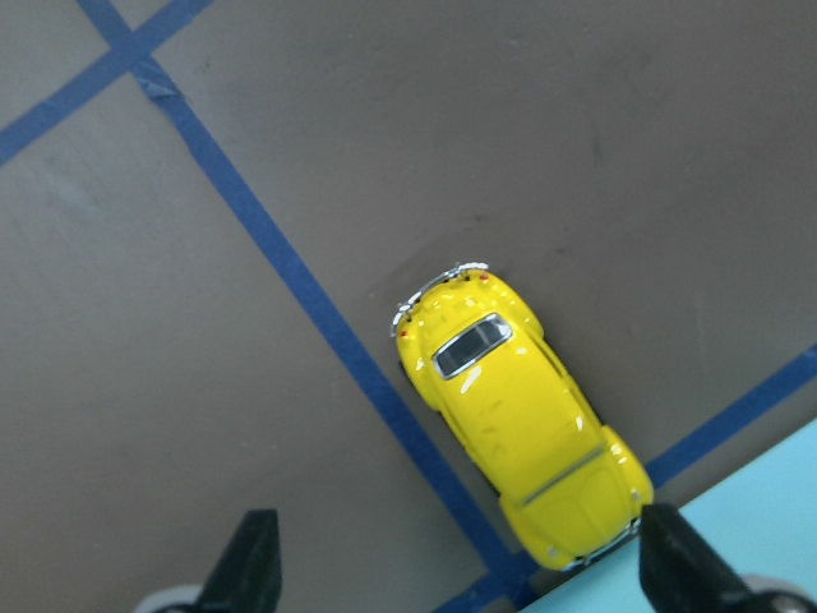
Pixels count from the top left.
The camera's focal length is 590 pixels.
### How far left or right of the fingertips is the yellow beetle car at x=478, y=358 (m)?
Measured sideways from the fingers, the position of the yellow beetle car is 0.009 m to the right.

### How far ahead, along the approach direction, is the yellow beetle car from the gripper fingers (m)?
In the pointing direction, the distance still to close between the jaws and the yellow beetle car is 0.028 m.

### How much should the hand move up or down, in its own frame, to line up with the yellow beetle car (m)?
The TCP, moving up or down in the tool frame to center on the yellow beetle car, needs to go 0.040 m up.

